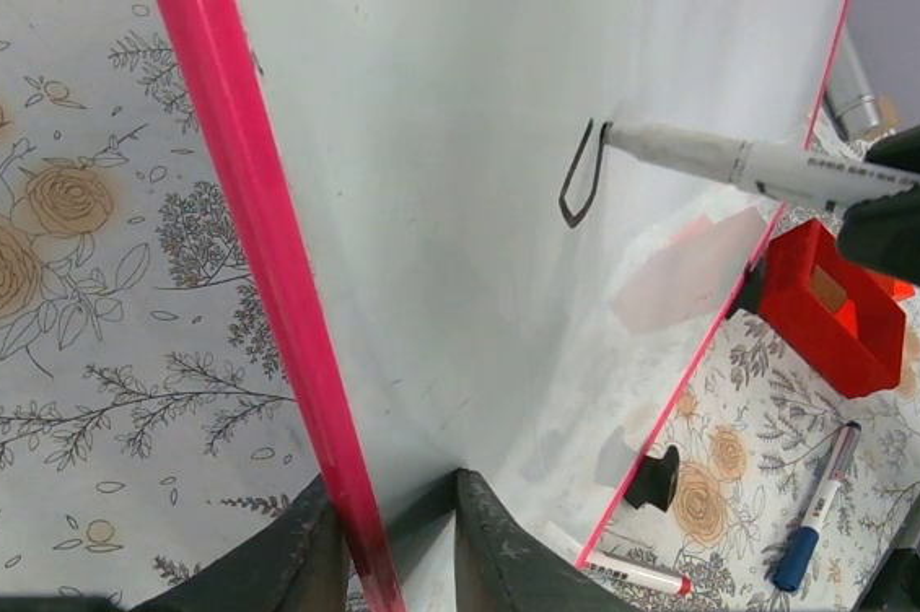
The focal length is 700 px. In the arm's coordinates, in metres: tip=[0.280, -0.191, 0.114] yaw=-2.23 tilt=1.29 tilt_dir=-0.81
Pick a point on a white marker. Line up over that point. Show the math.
White marker: pixel (824, 183)
Where the gripper would land: (398, 486)
Offset right in the picture ≈ 0.052 m
Offset up in the picture ≈ 0.048 m
Picture right, in the arm's axes = (cos(yaw), sin(yaw)) = (cos(-2.23), sin(-2.23)) = (-0.612, -0.790)
Picture up, in the arm's axes = (-sin(yaw), cos(yaw)) = (0.790, -0.612)
Move = offset right × picture right + offset up × picture up = 0.052 × (-0.612, -0.790) + 0.048 × (0.790, -0.612) = (0.006, -0.070) m
Goal = tip + move = (0.280, -0.191) + (0.006, -0.070) = (0.286, -0.261) m
Distance to move = √(0.006² + (-0.070)²) = 0.070 m
Already lined up (within 0.02 m)? 0.070 ≥ 0.02, so no
